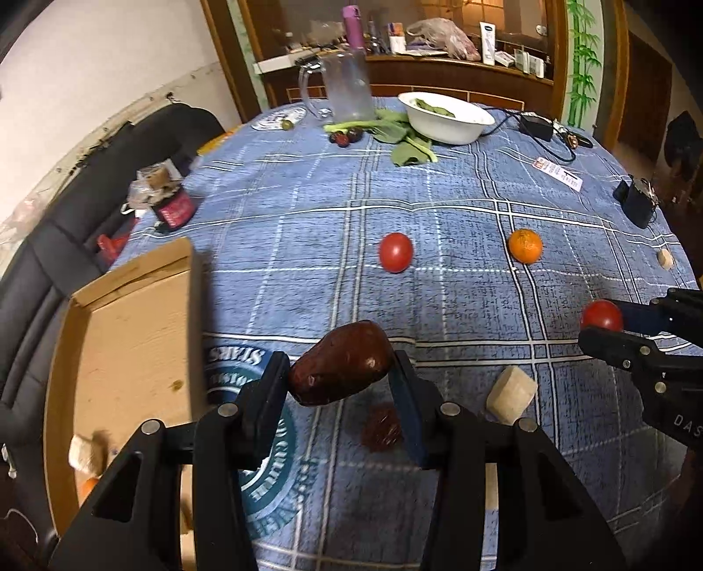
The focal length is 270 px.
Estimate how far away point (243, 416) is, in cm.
7.4
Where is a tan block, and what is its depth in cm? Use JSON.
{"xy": [511, 394], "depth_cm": 12.3}
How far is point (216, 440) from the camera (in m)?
0.061
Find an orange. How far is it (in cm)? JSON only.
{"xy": [524, 245], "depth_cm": 19.1}
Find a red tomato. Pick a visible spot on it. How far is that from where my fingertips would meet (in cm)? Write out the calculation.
Where the fingertips would meet: at (337, 358), depth ≈ 13.1 cm
Red tomato: at (396, 251), depth ≈ 20.9 cm
Ahead = object depth − fingertip depth = 20.9 − 13.1 = 7.8 cm
Right of the fingertips ≈ 4.5 cm
Down from the fingertips ≈ -6.3 cm
Total distance = √(ahead² + right² + down²) = √(7.8² + 4.5² + (-6.3)²) = 11.0 cm
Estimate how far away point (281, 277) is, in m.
0.238
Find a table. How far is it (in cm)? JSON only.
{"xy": [440, 185], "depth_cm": 28.5}
